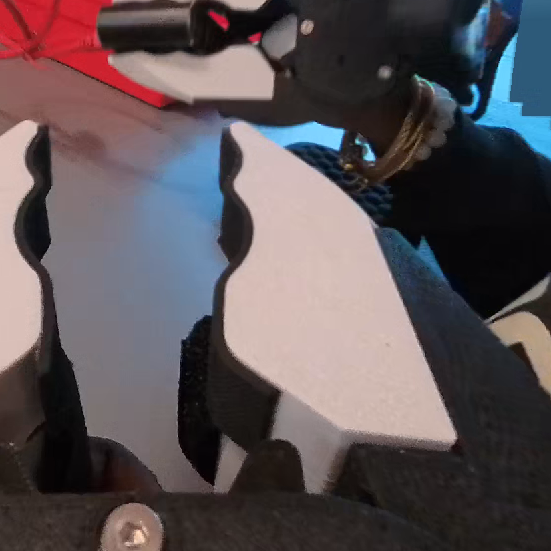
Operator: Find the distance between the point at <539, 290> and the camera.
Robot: 28.4 cm
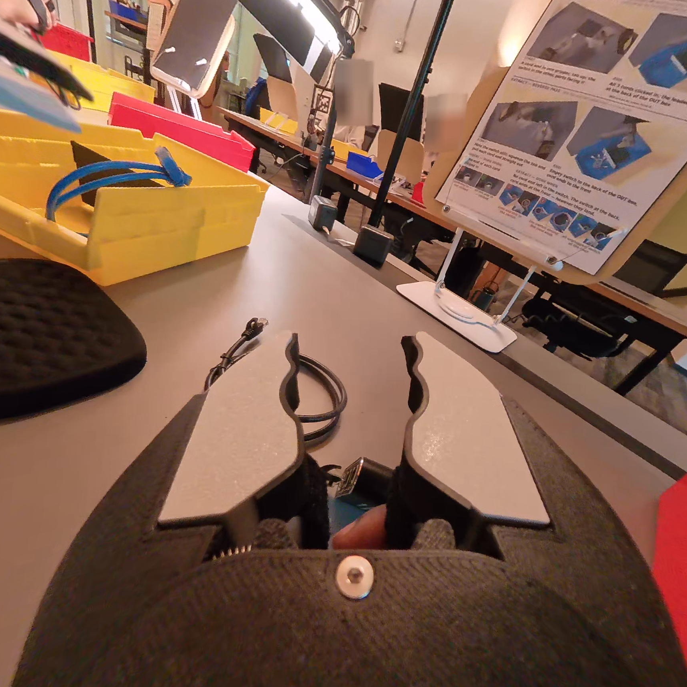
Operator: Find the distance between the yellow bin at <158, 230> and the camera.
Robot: 36.1 cm
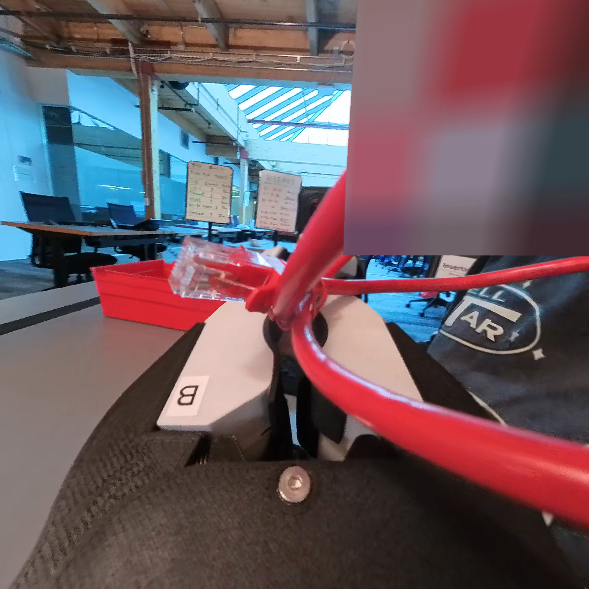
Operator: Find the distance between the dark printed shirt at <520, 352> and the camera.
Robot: 18.9 cm
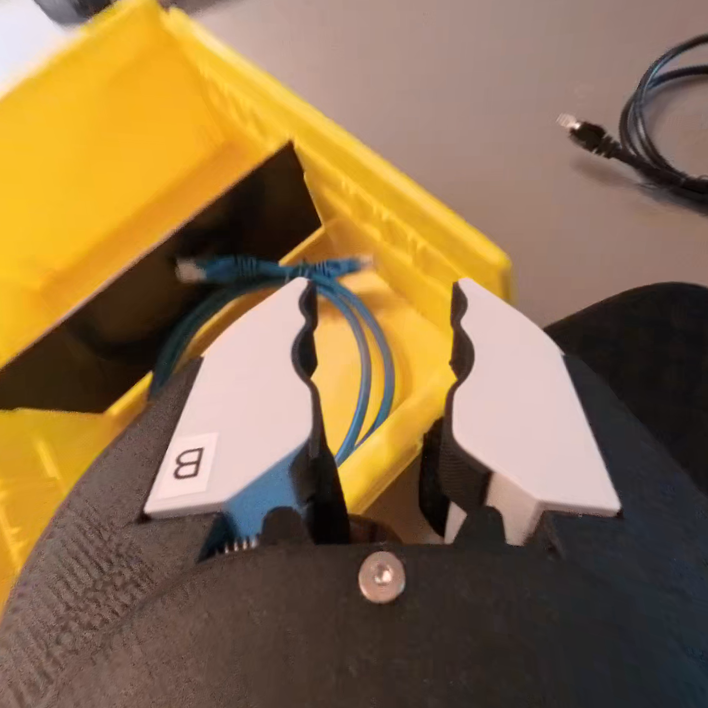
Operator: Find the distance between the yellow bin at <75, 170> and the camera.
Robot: 26.6 cm
